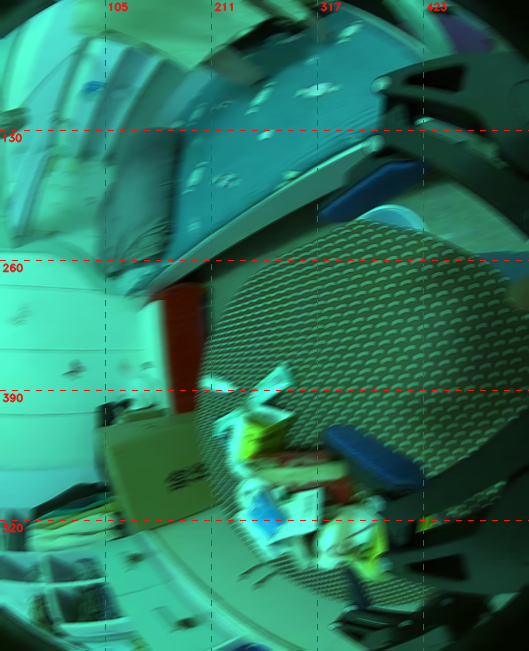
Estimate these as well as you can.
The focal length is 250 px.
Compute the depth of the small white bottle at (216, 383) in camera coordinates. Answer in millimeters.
383 millimetres

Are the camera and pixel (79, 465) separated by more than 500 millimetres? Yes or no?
yes

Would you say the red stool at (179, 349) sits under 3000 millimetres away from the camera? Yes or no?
yes

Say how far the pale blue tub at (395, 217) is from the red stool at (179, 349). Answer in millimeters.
1276 millimetres

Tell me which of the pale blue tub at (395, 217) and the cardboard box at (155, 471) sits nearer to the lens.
the pale blue tub

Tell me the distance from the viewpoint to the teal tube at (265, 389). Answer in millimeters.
313 millimetres

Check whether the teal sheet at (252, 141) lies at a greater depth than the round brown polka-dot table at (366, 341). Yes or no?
yes

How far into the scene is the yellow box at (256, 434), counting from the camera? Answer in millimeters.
260 millimetres

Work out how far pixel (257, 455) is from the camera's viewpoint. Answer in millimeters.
258 millimetres

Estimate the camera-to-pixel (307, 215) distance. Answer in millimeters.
1097 millimetres

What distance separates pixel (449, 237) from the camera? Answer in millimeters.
649 millimetres

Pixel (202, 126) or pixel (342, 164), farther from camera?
pixel (202, 126)

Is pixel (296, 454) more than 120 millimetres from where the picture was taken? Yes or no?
yes

